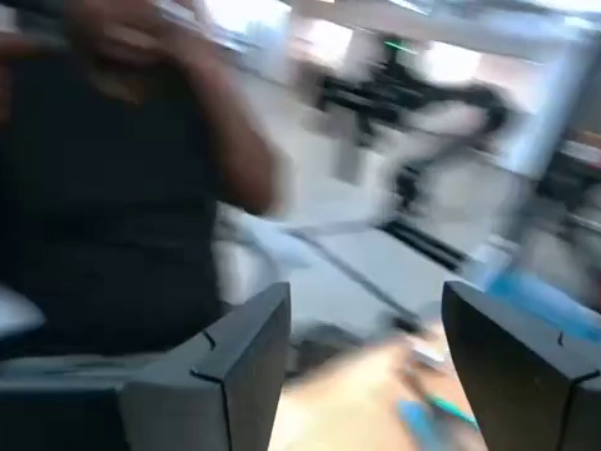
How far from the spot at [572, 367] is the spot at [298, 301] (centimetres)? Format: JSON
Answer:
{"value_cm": 213.0}
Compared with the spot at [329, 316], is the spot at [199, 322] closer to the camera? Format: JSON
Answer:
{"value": true}
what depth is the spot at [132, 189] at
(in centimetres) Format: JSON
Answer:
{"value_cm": 49.5}
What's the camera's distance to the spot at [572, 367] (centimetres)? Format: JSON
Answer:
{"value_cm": 5.8}
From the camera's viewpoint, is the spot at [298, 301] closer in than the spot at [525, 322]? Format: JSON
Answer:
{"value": false}
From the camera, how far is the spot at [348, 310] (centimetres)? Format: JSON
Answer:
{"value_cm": 216.8}
